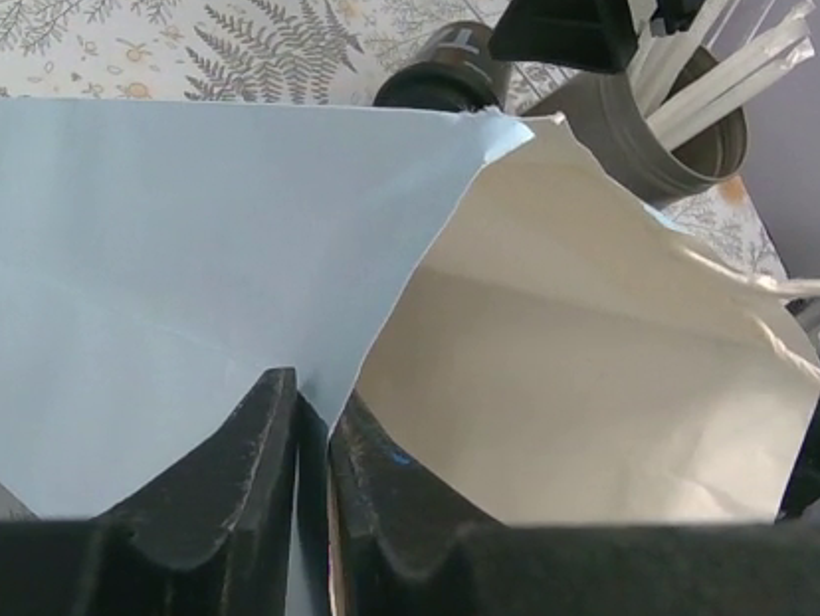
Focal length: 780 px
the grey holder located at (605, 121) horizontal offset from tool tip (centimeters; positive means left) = -17.1
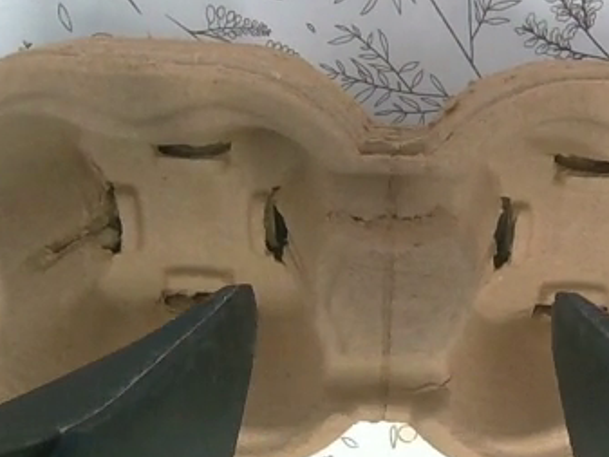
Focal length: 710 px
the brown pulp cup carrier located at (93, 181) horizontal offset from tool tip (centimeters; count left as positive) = 7.2
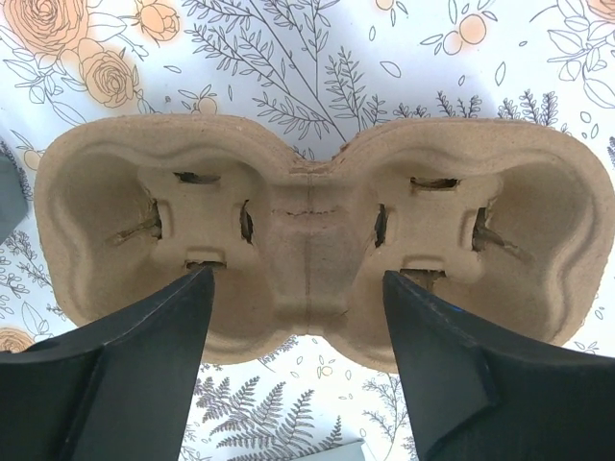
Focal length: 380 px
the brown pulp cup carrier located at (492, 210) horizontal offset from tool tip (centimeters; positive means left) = -8.7
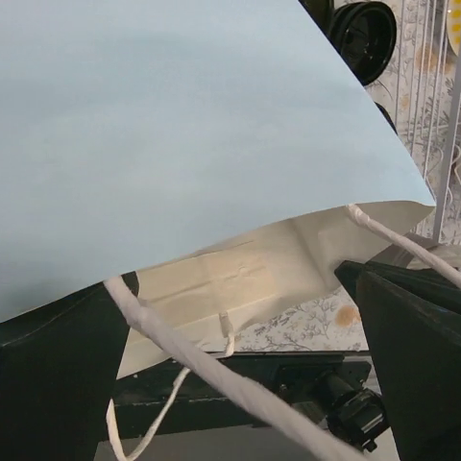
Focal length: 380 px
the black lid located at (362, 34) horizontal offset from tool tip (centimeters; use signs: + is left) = -13.3
